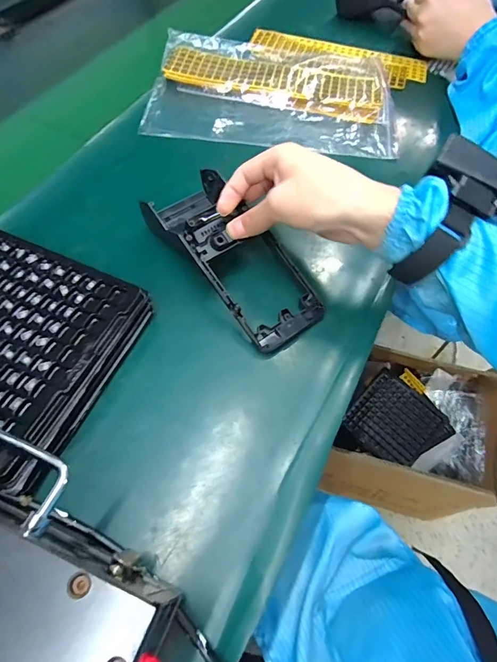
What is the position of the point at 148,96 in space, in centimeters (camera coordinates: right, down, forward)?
(-12.0, -28.3, 48.9)

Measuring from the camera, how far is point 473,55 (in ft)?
1.573

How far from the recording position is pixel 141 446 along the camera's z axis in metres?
0.296

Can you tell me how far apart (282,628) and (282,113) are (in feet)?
1.888

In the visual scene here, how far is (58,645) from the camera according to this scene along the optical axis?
0.722 feet

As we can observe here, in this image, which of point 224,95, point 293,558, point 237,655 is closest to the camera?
point 237,655

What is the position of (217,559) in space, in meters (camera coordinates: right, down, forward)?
(-0.020, 0.146, 0.259)

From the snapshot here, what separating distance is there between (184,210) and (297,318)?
16.2 cm

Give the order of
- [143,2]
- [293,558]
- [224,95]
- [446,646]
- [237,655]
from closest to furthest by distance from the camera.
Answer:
[237,655] < [446,646] < [293,558] < [224,95] < [143,2]

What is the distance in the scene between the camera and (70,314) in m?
0.306

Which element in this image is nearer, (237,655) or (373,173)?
(237,655)

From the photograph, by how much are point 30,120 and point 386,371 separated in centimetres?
76.3

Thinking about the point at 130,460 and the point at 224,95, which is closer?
the point at 130,460

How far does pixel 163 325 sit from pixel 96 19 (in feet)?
2.321

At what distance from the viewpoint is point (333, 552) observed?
0.431 metres

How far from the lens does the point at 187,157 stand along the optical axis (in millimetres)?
471

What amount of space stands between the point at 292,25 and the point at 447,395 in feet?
2.418

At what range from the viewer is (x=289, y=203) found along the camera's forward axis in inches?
11.72

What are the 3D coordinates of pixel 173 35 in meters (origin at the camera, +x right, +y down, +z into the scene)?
(-0.100, -0.394, 0.541)

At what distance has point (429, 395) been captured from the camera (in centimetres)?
86.7

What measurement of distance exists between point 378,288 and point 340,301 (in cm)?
3.6

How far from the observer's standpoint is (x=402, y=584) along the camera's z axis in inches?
15.07
